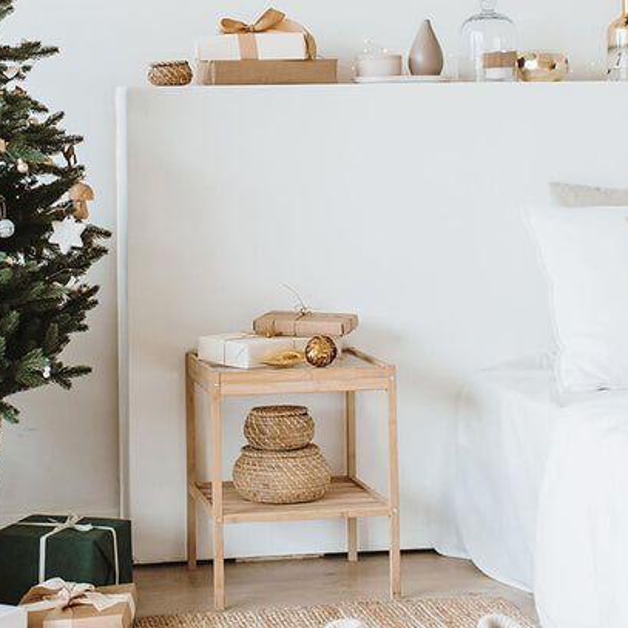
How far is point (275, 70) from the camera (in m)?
3.131
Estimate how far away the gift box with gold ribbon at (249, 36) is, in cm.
313.5
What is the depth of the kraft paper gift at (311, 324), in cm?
292.8
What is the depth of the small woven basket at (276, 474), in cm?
282.8
